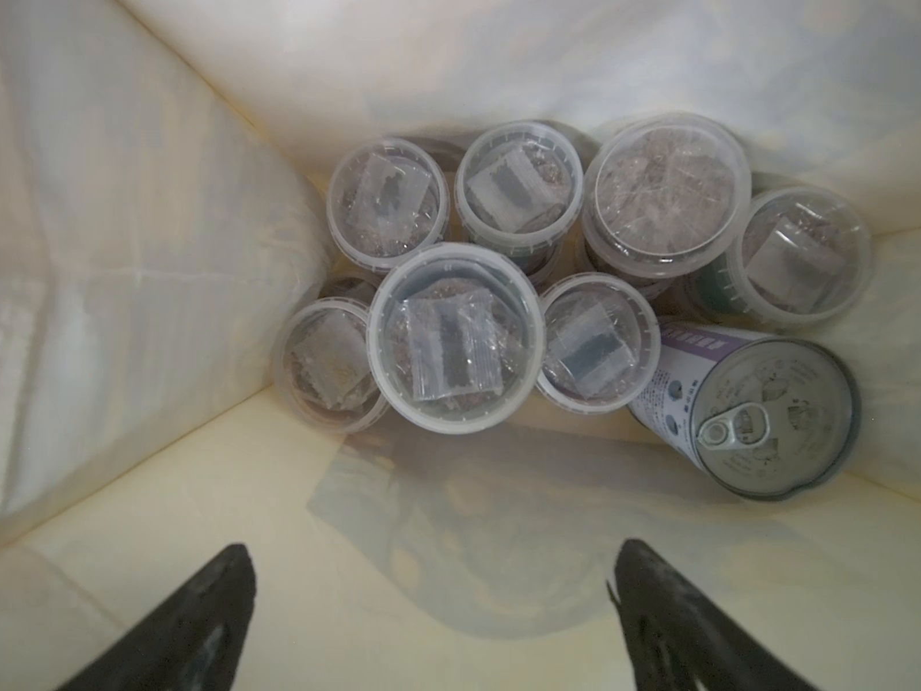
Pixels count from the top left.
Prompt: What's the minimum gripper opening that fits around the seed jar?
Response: approx. 0.068 meters

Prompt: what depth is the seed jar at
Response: approx. 0.153 meters

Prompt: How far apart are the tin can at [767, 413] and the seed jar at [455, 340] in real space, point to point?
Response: approx. 0.153 meters

